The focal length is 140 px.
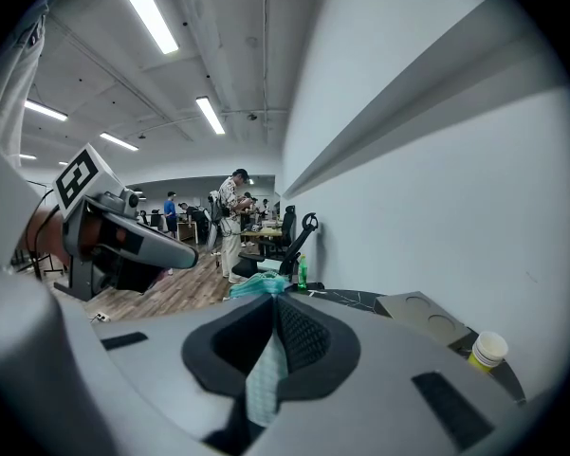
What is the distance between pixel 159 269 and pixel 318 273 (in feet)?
5.104

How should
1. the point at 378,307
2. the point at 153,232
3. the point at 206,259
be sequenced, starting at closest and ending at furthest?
the point at 153,232
the point at 378,307
the point at 206,259

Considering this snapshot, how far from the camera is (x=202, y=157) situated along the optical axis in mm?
3458

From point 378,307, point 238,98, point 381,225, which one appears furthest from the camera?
point 238,98

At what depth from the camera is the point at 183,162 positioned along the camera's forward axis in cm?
339.3

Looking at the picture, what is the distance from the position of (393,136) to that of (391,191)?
0.254m

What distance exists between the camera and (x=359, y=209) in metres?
0.824

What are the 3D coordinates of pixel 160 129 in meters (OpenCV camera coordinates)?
(-3.298, -2.650, 2.555)

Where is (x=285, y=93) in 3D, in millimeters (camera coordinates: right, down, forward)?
(30, -2305, 1896)

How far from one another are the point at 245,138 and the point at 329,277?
400.6 centimetres

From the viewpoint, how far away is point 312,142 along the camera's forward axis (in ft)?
3.832

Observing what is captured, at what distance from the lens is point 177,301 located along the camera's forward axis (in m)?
1.329

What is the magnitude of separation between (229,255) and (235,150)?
10.436ft

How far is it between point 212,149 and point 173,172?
4.628 ft

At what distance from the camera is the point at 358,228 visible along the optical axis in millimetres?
844

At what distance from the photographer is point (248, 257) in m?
1.229

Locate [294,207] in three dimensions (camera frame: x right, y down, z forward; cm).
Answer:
(19.2, -42.1, 285.4)

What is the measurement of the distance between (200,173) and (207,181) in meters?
0.397

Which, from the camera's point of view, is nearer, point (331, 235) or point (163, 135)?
point (331, 235)

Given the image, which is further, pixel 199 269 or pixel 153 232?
pixel 199 269

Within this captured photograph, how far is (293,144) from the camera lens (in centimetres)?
201.3

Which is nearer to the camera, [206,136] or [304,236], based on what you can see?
[304,236]

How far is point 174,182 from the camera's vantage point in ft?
12.364
